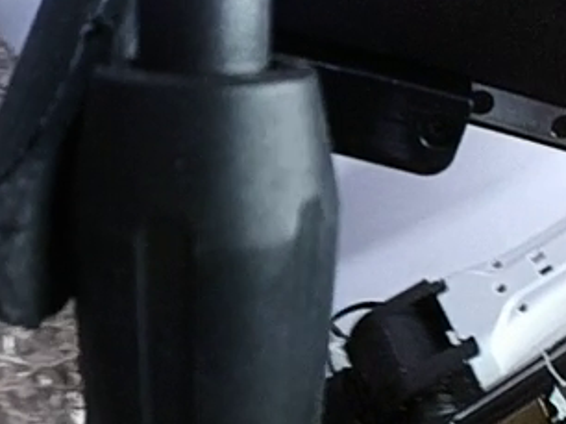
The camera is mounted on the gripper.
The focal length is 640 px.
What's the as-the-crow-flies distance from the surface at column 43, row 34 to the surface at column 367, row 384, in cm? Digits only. 36.5
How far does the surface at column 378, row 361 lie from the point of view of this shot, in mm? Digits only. 384
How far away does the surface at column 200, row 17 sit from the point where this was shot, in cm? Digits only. 4.4
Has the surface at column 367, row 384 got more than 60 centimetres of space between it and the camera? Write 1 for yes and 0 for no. 0
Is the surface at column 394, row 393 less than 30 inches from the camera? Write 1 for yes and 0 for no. 1
